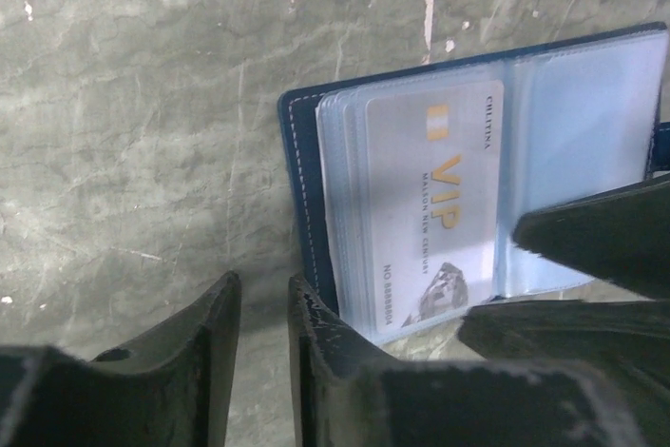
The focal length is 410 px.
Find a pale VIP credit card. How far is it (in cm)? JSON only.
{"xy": [433, 130], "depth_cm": 13.8}
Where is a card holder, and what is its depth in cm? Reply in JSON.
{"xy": [579, 151], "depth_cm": 15.4}
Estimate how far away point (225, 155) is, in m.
0.138
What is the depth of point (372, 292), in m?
0.150
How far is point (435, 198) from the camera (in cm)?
14.5
